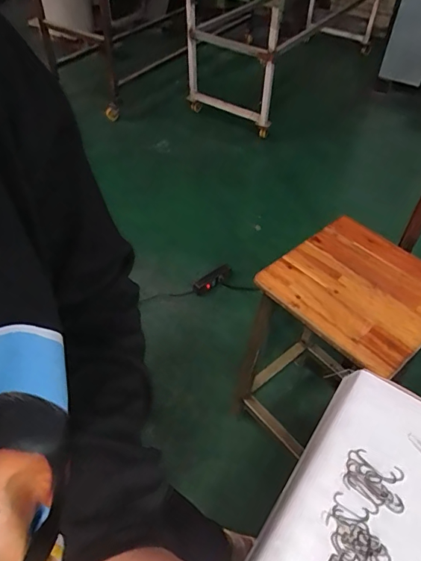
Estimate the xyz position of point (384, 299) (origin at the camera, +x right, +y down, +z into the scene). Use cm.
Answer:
(32.6, 3.6, 80.3)

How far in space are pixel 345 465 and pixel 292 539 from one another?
90mm

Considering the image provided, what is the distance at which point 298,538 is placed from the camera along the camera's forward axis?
0.391 metres

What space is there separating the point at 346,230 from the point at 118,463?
2.544ft

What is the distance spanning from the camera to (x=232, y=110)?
224.4 cm

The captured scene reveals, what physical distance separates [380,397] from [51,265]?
0.388 metres

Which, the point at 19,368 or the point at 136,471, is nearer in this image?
the point at 19,368

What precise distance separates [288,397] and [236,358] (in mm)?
204

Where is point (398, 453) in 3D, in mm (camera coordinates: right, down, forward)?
(194, 180, 444)

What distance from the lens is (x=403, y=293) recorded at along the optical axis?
81.1 centimetres

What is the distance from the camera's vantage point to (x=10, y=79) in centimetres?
23.1

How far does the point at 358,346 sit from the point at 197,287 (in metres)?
0.865

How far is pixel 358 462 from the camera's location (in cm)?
43.5

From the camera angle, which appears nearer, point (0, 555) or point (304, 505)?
point (0, 555)

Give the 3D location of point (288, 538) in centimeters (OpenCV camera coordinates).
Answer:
(7.1, 23.6, 39.0)

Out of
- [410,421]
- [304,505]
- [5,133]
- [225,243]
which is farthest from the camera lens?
[225,243]

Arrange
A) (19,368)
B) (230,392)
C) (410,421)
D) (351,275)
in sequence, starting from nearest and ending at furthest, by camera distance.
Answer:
(19,368), (410,421), (351,275), (230,392)

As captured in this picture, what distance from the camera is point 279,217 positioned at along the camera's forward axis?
1869mm

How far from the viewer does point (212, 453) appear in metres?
1.190

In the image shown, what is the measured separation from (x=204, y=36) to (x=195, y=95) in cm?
31.1

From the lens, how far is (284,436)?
3.603 feet

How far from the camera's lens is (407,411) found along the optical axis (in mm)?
474
